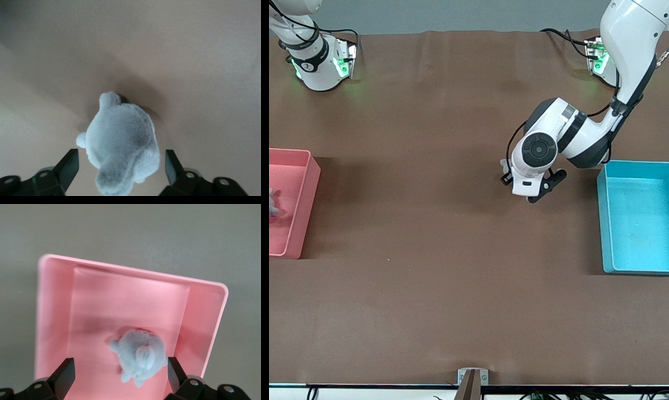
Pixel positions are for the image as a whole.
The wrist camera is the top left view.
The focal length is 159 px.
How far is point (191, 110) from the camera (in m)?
0.182
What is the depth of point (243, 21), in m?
0.139
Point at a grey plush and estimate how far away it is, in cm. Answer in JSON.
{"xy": [122, 139], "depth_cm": 14.2}
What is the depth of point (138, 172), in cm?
14.1
